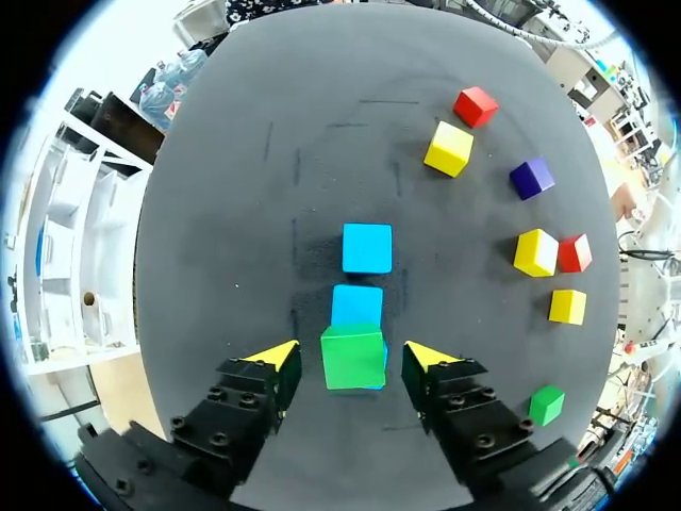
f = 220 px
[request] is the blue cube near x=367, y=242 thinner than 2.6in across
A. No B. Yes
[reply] B
